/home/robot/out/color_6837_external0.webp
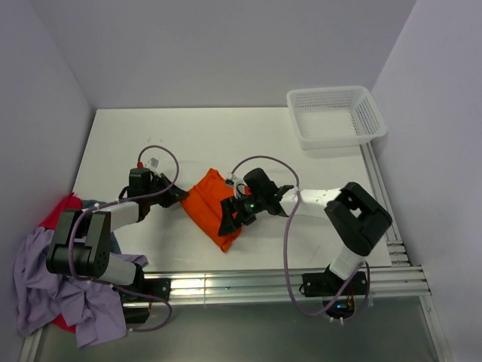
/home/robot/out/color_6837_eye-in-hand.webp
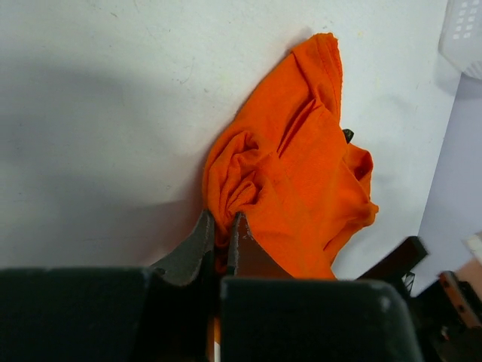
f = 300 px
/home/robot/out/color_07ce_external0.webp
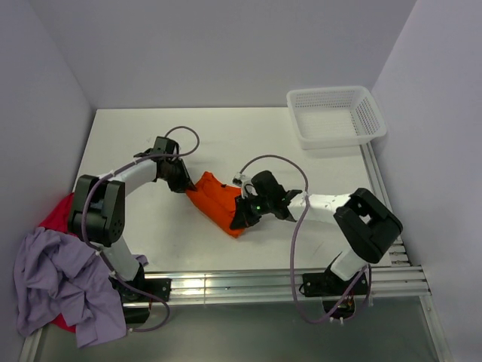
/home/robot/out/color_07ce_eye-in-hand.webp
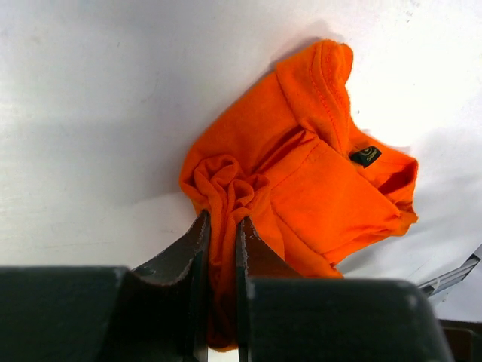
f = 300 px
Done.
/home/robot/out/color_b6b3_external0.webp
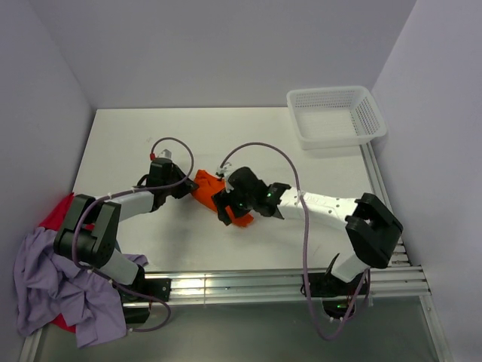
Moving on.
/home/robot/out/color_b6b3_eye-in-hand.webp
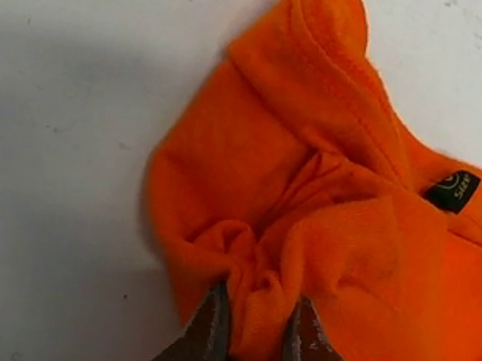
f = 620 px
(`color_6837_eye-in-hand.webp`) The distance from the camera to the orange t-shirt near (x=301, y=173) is 21 cm.
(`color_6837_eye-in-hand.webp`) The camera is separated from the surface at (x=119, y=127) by 13 cm.
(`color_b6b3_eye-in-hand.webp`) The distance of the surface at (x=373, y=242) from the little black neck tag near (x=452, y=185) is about 6 cm.
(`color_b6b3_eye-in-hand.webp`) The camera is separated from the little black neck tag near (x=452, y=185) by 20 cm.
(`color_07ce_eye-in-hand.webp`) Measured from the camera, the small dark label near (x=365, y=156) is 20 cm away.
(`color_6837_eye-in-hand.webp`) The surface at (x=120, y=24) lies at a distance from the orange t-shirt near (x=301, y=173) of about 15 cm.
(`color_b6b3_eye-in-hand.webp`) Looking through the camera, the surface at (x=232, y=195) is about 16 cm away.
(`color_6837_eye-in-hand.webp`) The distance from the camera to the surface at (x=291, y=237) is 20 cm.
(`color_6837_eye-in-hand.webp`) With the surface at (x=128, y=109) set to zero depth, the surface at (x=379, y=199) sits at 29 cm.
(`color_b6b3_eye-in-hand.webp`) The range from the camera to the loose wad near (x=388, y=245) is 16 cm.
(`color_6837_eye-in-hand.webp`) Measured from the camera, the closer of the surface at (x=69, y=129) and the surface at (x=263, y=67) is the surface at (x=69, y=129).
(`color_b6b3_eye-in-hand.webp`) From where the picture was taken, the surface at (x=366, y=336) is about 15 cm away.
